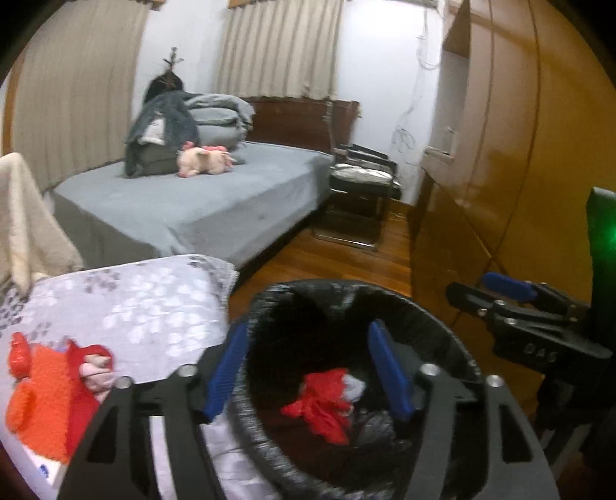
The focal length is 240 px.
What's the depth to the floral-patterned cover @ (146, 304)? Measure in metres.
Approx. 0.293 metres
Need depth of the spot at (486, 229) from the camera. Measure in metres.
Approx. 0.500 metres
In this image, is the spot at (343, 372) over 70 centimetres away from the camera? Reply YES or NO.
NO
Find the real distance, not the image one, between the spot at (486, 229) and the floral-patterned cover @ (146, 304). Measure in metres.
Approx. 0.773 metres
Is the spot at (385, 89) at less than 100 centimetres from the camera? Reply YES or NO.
NO
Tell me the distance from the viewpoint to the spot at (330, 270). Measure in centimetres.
Approx. 130.1 centimetres
